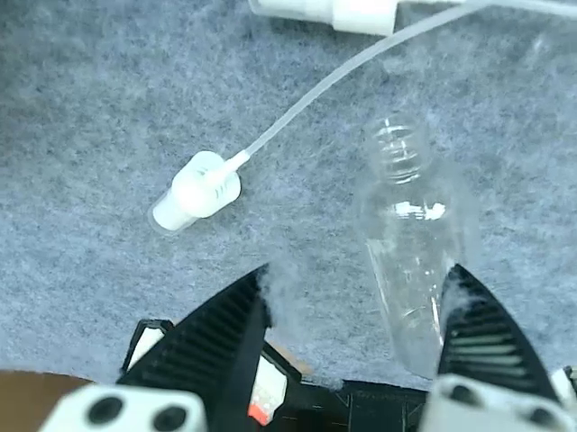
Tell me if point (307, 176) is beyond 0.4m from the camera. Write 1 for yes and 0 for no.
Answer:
0
